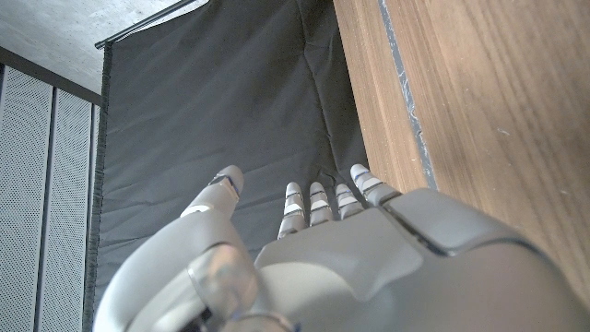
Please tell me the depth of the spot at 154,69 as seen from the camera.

It's about 73.4cm away.

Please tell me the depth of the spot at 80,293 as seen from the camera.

It's about 111.8cm away.

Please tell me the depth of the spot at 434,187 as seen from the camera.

It's about 21.8cm away.

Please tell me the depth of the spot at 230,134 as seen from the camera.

It's about 60.4cm away.

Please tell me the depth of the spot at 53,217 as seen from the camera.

It's about 107.2cm away.

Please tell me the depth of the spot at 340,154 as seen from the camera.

It's about 51.8cm away.

